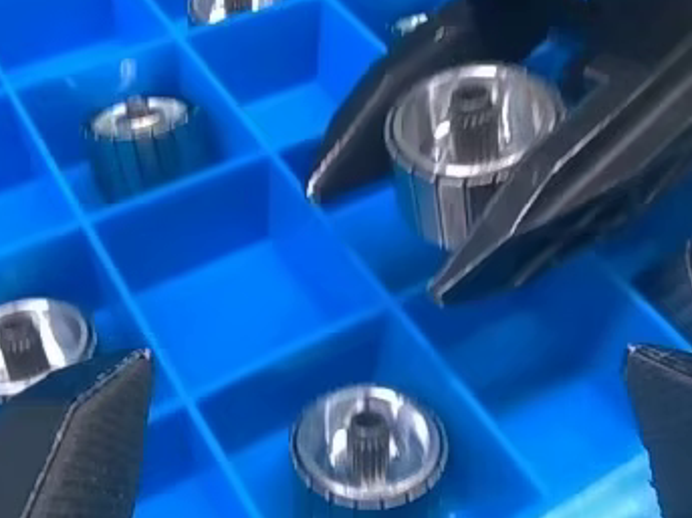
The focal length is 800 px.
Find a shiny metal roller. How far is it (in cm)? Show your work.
Pixel: (458, 130)
Edges: (401, 206), (514, 66)
Apparent span = √((514 - 401)² + (206 - 66)²) = 180 px
Physical span ≈ 3.8 cm
Depth = focal length · physical span / apparent span = 800 · 3.8 / 180 = 16.9 cm
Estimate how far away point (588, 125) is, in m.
0.15
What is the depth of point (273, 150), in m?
0.21
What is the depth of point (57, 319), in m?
0.19
